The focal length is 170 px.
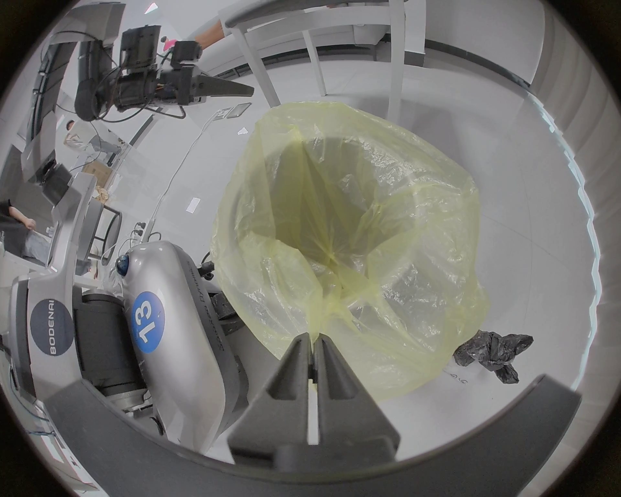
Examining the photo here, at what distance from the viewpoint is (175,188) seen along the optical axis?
691 millimetres

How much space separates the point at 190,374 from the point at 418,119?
90.8 centimetres

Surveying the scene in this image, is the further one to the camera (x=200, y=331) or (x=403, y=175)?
(x=200, y=331)

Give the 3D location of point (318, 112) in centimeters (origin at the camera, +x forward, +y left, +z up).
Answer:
(17.3, -1.1, 17.0)

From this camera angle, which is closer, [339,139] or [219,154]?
[339,139]

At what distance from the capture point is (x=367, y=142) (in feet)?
0.547

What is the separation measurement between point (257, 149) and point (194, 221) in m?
0.547

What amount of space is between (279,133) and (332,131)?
67 millimetres

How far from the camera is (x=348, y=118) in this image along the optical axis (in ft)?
0.536

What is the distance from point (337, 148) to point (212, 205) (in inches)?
21.60

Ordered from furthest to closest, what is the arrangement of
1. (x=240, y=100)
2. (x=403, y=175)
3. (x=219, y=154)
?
(x=240, y=100), (x=219, y=154), (x=403, y=175)

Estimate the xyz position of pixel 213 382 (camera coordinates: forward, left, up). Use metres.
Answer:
(0.179, 0.135, -0.188)

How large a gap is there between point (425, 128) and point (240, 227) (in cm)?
67.5

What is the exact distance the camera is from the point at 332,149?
19.1 cm

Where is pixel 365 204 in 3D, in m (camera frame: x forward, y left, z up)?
(0.226, -0.079, 0.063)

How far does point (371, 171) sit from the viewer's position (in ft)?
0.592

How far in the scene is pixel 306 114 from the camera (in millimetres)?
179

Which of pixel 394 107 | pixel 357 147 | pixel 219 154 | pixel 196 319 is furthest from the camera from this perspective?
pixel 219 154

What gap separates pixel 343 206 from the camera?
0.248 meters

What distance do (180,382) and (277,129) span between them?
15.23 inches

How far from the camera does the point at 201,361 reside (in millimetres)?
181

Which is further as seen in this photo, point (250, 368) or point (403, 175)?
point (250, 368)

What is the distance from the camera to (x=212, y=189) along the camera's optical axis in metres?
0.591
